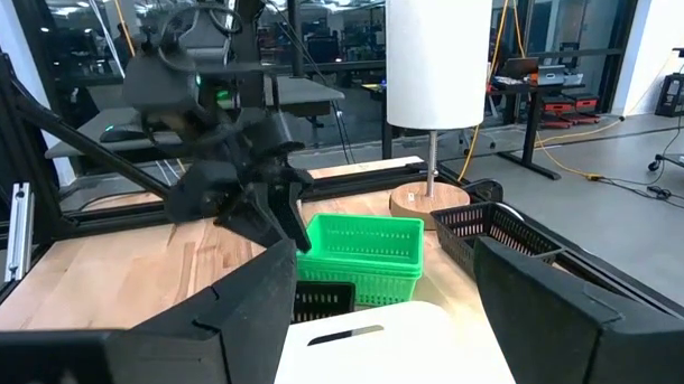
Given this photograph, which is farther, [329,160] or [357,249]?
[329,160]

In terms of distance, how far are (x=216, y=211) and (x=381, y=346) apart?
0.19m

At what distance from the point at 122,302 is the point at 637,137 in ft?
16.21

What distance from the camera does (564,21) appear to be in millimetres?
3764

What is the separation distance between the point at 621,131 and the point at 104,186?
5359 mm

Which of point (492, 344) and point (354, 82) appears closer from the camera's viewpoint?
point (492, 344)

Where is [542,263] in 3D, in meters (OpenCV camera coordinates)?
(0.048, 0.017, 0.085)

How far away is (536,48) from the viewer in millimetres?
3755

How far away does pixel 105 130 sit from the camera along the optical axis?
40.84 inches

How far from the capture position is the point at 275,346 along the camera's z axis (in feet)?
0.28

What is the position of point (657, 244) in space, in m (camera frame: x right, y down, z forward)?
(1.849, 0.309, 2.051)

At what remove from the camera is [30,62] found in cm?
291.4

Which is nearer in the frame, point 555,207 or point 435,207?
point 435,207

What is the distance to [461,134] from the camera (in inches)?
145.19

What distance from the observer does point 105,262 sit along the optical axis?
1.850 ft

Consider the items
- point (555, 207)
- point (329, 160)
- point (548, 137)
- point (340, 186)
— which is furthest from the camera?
point (548, 137)

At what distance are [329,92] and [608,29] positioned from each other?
4393mm

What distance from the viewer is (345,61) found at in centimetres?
350.4

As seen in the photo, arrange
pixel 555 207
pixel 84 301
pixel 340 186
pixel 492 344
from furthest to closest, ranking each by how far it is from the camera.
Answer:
pixel 555 207 > pixel 340 186 > pixel 84 301 > pixel 492 344

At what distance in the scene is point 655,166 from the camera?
304.0 cm

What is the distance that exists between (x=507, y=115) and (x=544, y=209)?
80.05 inches

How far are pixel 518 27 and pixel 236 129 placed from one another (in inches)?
157.13

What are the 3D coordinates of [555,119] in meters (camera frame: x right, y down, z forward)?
(2.530, -0.863, 4.197)
